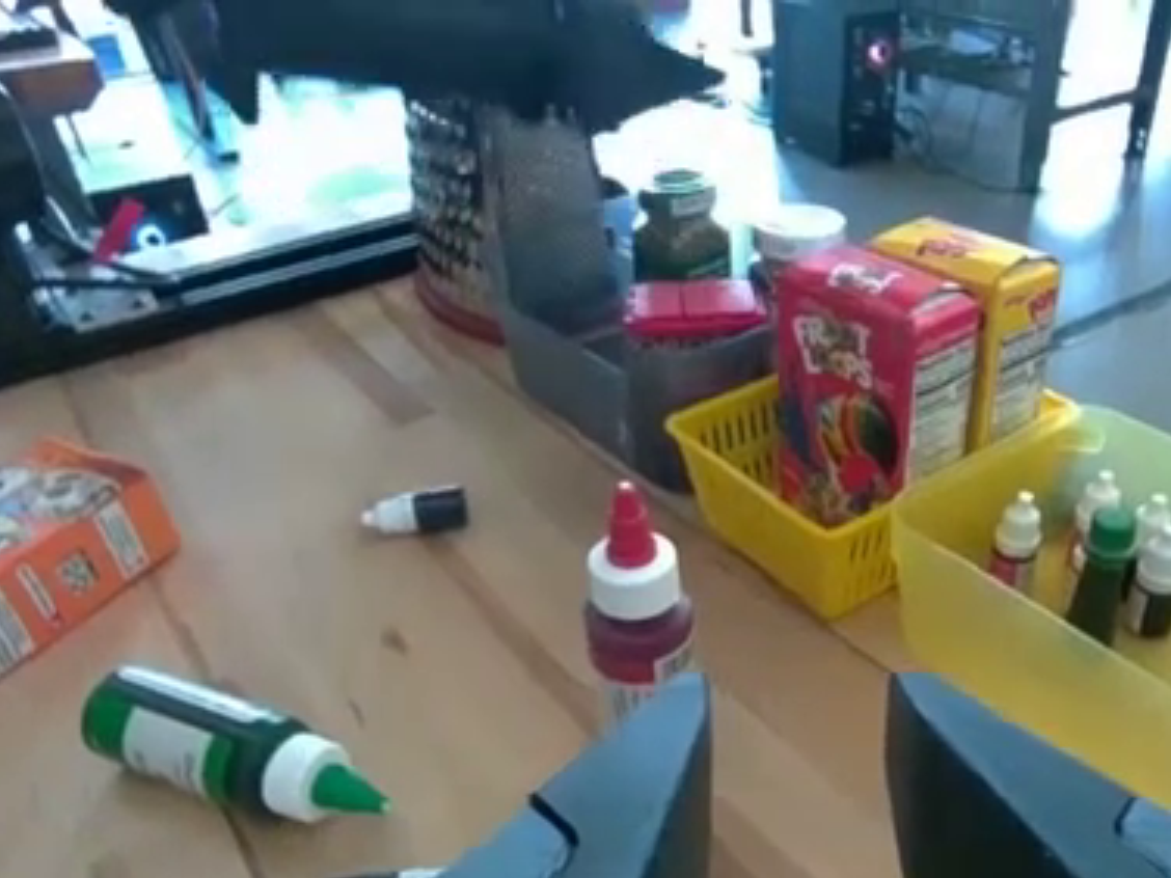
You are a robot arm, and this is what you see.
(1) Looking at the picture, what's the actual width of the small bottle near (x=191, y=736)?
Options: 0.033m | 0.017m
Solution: 0.033m
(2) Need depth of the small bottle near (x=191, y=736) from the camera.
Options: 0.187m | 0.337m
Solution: 0.337m
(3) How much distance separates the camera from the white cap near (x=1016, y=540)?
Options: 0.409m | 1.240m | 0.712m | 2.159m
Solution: 0.409m
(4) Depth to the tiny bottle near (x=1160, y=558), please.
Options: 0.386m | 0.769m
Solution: 0.386m
